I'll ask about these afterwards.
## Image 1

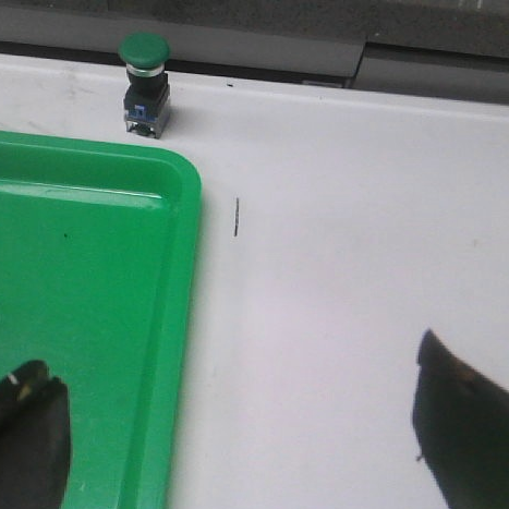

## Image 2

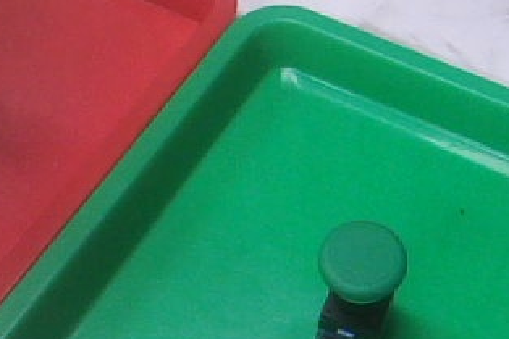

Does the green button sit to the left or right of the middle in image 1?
left
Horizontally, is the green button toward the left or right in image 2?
right
